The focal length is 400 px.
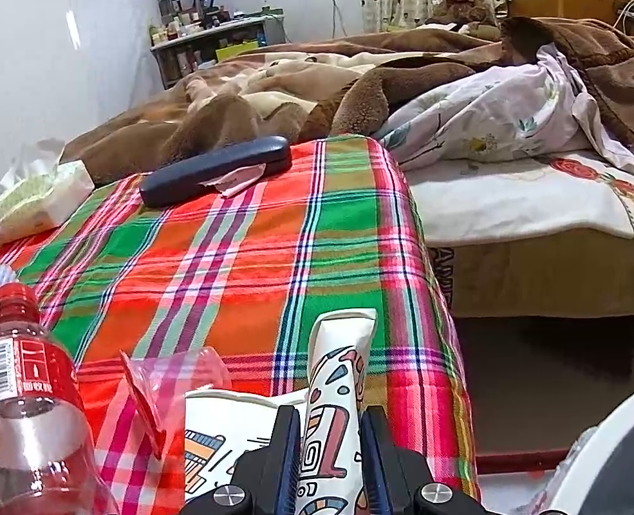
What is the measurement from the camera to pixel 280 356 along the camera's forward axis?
18.3cm

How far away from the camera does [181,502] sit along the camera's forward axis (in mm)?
127

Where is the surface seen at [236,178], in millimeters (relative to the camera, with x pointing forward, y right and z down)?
(348, -72, -72)

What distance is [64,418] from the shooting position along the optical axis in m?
0.119

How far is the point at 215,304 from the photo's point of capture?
0.224m

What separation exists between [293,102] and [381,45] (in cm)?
89.7

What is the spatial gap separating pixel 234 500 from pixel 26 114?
1.688m

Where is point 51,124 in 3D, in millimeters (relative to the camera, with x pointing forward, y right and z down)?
(1309, -1087, -599)

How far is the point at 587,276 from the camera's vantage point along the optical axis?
1.531ft

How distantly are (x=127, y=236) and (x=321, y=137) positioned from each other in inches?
11.77

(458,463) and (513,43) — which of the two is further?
(513,43)

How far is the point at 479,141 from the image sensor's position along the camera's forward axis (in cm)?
54.6

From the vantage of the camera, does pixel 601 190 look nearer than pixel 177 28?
Yes

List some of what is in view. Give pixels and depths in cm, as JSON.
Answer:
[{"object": "flattened patterned paper cup", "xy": [337, 443], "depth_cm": 9.6}, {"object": "bed", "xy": [559, 197], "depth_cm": 48.0}]

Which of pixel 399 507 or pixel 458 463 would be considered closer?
pixel 399 507

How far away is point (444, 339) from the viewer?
0.187 meters

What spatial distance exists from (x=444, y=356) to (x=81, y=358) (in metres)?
0.205

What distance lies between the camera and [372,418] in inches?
4.01
